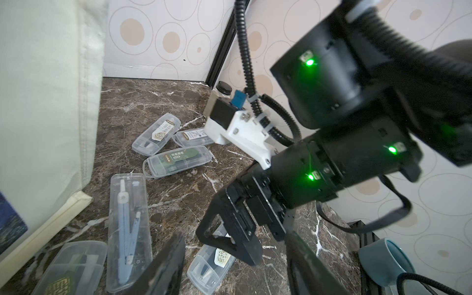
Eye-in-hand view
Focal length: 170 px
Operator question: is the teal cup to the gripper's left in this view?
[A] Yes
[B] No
[B]
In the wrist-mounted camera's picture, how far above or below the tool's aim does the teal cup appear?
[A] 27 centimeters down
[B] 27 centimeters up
[A]
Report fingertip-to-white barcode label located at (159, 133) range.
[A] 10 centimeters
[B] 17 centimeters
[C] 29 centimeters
[C]
